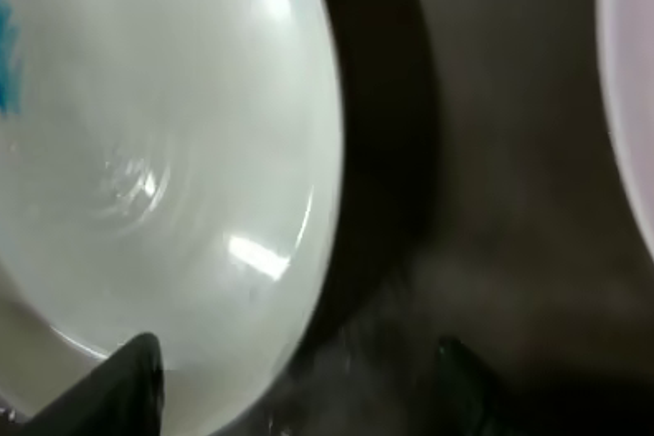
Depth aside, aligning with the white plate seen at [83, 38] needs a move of 6.2cm left and 4.0cm up.
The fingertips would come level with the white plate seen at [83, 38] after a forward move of 8.2cm.
